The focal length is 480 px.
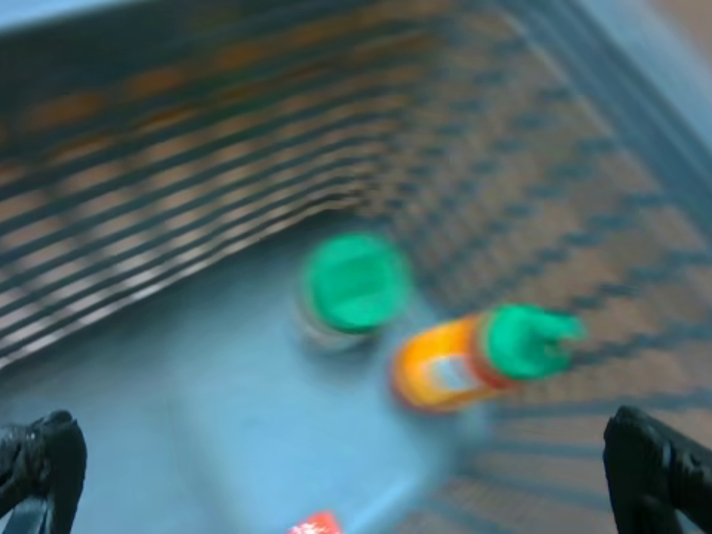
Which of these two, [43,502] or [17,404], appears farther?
[17,404]

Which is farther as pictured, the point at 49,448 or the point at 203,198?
the point at 203,198

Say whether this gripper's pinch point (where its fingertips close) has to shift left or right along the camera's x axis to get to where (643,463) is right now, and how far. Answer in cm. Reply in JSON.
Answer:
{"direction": "right", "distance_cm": 4.8}

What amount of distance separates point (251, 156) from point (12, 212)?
0.117 meters

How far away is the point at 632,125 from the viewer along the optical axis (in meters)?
0.231

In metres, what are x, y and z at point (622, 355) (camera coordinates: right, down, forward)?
(0.157, 0.052, 0.283)

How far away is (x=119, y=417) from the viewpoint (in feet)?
1.083

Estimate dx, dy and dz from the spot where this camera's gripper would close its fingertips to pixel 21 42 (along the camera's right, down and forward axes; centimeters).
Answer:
(-10.2, -10.4, 5.2)

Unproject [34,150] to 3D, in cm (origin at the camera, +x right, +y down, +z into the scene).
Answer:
(-12.3, -4.5, 18.3)

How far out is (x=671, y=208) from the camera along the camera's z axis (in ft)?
0.763

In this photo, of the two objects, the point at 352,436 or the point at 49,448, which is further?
the point at 352,436

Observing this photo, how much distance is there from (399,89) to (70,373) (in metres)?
0.290

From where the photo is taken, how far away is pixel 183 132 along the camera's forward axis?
0.223m

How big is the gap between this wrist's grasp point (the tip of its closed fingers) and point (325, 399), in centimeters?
28.3

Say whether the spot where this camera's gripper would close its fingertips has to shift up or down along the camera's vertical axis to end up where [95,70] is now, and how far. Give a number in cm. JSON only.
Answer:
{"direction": "up", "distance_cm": 10.4}

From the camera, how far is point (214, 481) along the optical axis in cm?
33.1

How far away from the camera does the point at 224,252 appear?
0.359m

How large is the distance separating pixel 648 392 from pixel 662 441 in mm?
231

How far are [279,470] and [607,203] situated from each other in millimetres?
275

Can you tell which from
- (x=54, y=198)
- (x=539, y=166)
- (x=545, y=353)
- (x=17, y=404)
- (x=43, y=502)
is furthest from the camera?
(x=17, y=404)

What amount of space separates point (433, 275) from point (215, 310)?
17.5 cm

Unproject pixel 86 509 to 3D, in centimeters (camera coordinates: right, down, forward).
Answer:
(-4.9, 4.4, 8.7)

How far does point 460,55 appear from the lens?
0.270 meters

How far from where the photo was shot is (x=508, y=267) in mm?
332

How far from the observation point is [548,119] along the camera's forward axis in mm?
262

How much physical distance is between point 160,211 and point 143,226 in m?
0.014

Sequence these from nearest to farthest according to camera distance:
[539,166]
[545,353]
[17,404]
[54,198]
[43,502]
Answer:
[43,502] → [54,198] → [545,353] → [539,166] → [17,404]
